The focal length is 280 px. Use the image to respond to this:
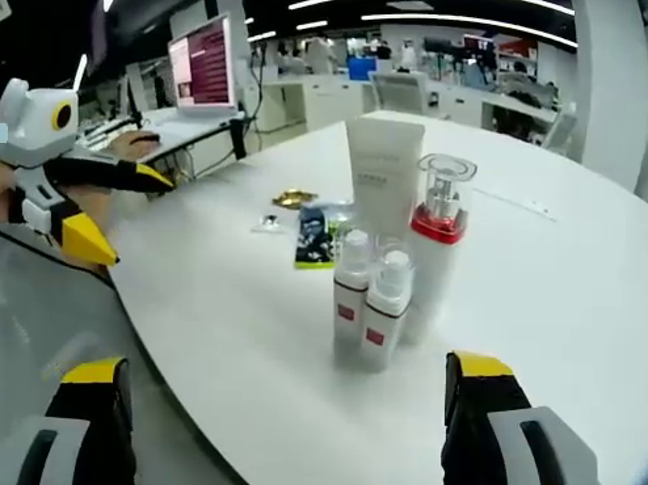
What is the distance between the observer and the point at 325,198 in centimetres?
48.8

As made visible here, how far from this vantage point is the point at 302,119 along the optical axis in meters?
3.557

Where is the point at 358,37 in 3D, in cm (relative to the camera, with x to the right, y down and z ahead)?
(84.2, -404.9, 441.2)

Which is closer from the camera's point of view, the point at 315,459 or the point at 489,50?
the point at 315,459

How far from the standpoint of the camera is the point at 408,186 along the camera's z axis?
195 mm

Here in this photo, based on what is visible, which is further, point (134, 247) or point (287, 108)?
point (287, 108)

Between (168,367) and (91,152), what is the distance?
237 mm

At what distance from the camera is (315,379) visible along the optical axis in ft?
0.740

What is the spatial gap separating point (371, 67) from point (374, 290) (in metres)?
2.977

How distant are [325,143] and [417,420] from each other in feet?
2.335

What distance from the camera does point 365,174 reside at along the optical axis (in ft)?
0.685

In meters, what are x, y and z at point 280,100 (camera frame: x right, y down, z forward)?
(-0.541, -1.906, 3.343)

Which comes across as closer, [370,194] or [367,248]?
[367,248]

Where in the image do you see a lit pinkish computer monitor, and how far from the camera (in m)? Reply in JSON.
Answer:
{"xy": [202, 62], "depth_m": 0.534}

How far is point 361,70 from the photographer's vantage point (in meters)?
2.464

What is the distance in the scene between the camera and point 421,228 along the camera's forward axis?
0.609ft

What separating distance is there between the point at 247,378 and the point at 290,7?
18.912 feet

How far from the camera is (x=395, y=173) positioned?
19.5 cm
